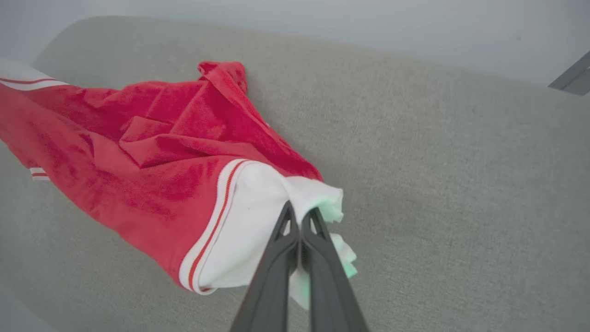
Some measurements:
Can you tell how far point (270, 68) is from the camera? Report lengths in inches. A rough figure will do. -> 12
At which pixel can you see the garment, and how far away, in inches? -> (152, 152), 8 in
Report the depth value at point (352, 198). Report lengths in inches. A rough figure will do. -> 9
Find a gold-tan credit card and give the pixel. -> Not visible
